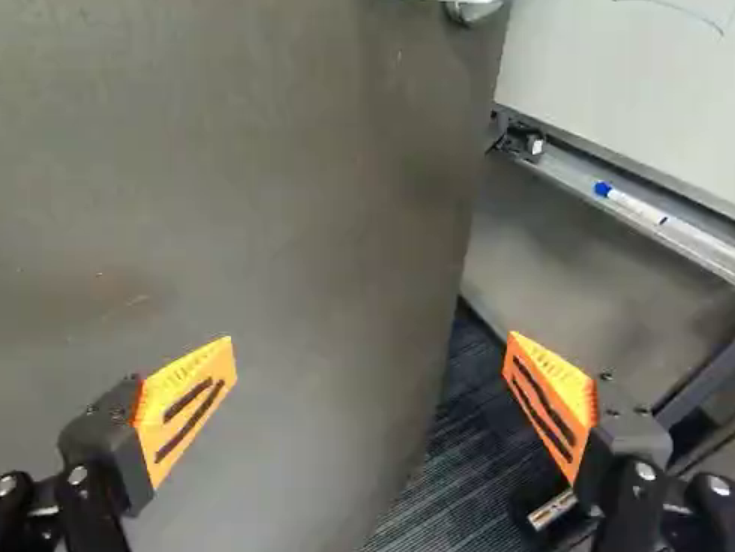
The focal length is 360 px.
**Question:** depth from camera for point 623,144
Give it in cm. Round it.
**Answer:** 59 centimetres

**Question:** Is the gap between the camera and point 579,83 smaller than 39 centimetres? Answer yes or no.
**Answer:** no

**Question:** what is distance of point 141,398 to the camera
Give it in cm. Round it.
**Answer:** 13 centimetres

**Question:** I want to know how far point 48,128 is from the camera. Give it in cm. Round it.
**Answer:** 12 centimetres

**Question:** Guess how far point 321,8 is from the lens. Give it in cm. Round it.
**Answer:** 17 centimetres

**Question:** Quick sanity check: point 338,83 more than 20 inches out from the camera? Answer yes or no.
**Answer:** no

